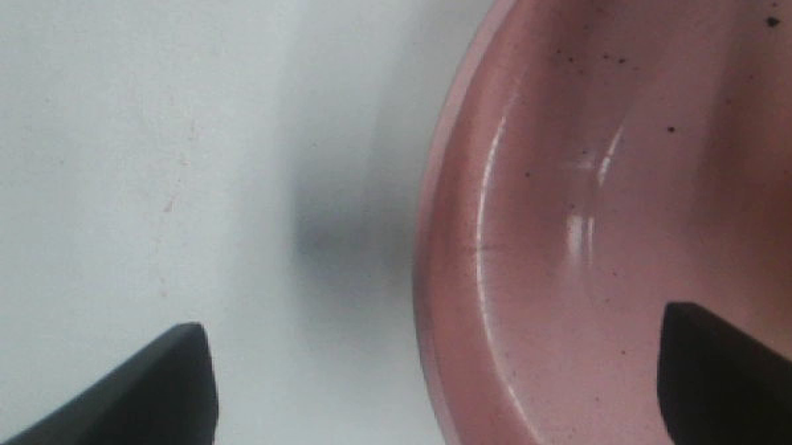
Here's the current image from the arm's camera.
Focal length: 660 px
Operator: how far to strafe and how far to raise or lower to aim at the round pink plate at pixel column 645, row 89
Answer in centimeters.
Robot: right: 4.8 and up: 4.1
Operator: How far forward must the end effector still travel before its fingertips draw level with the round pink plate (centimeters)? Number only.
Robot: 3.9
